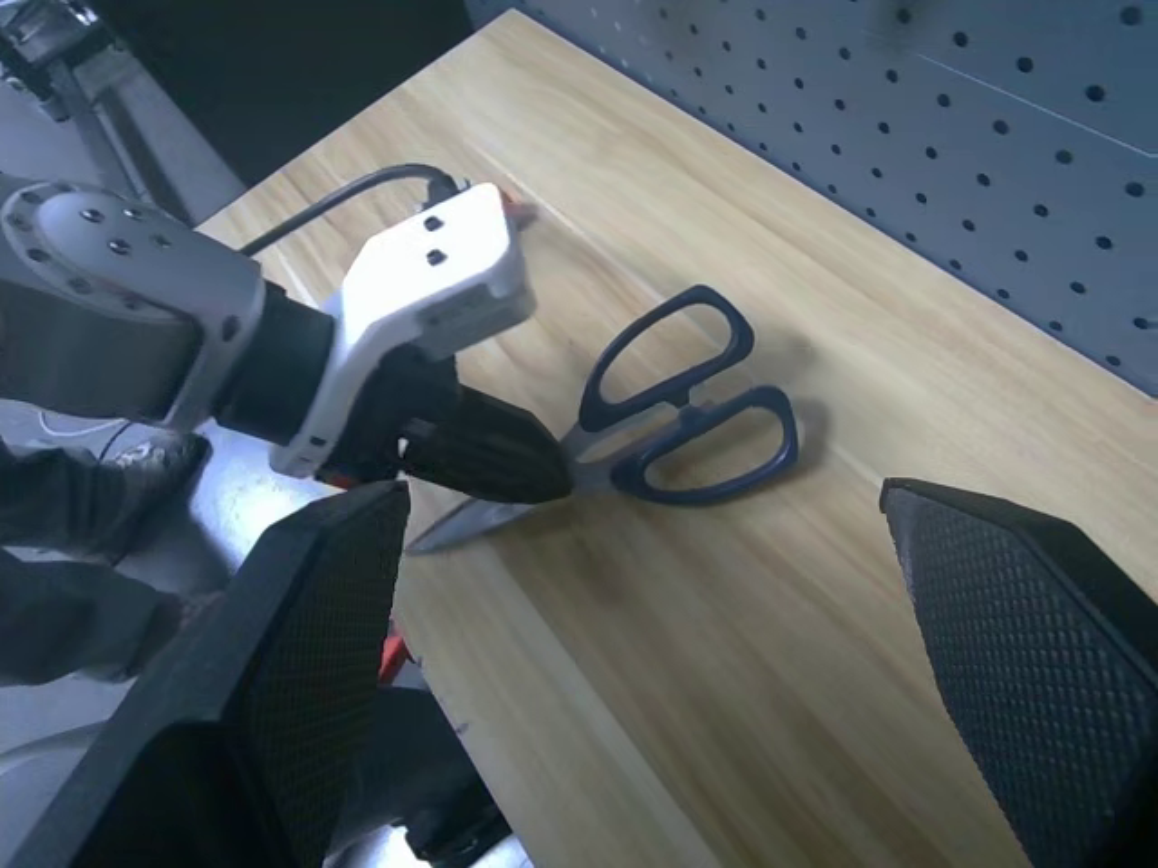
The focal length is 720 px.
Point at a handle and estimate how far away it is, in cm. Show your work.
Location: (601, 415)
Edge pixels: (581, 426), (733, 305)
Size in the image = √((733 - 581)² + (426 - 305)²) = 194 px
Actual size ≈ 9.1 cm
Distance = focal length × actual size / size in the image = 720 × 9.1 / 194 = 33.8 cm
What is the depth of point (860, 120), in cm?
30.9
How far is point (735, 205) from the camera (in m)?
0.374
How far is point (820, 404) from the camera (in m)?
0.306
